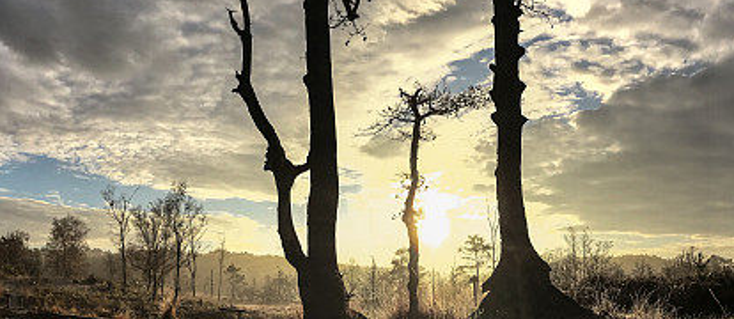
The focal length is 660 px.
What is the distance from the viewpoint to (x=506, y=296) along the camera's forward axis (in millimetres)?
10220

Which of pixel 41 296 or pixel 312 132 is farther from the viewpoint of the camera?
pixel 41 296

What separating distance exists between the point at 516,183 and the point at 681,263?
820 centimetres

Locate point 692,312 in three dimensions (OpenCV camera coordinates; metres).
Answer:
(6.38, 3.02, 12.37)

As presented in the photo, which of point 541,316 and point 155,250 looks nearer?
point 541,316

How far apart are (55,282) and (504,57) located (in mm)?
36604

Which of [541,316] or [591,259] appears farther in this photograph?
[591,259]

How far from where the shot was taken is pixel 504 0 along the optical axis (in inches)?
439

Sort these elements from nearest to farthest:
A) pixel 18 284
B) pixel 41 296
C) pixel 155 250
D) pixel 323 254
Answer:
pixel 323 254 < pixel 41 296 < pixel 18 284 < pixel 155 250

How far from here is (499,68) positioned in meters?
11.0

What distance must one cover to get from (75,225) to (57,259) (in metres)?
3.30

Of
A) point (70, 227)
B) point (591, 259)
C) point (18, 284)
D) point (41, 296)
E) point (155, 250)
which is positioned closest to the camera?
point (591, 259)

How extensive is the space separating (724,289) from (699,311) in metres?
0.99

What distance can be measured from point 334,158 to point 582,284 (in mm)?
7104

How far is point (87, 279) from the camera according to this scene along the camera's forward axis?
46785 millimetres

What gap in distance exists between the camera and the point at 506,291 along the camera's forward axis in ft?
33.6

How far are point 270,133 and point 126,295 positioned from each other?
1121 inches

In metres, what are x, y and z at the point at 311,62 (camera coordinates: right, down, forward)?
(-0.91, -1.69, 11.72)

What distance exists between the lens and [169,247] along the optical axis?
195 feet

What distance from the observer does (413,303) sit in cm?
1544

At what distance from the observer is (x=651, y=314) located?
9.34m

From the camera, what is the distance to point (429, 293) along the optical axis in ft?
57.4

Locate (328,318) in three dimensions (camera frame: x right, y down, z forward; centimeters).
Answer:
(-55, 257, 1120)
